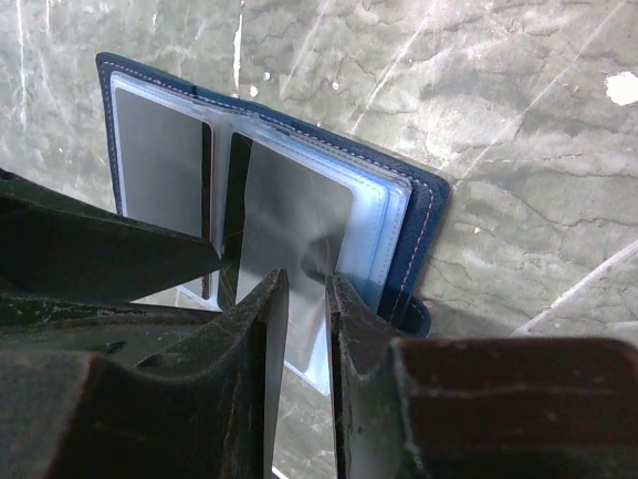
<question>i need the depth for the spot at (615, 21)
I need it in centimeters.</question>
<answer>8.8 centimeters</answer>
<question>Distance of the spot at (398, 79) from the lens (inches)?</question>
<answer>4.8 inches</answer>
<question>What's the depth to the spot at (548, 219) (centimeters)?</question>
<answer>11.0 centimeters</answer>
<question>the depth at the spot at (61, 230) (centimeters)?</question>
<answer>15.0 centimeters</answer>
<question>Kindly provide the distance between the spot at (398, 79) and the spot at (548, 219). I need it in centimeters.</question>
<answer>5.5 centimeters</answer>
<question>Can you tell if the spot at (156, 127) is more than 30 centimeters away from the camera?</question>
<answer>Nope</answer>
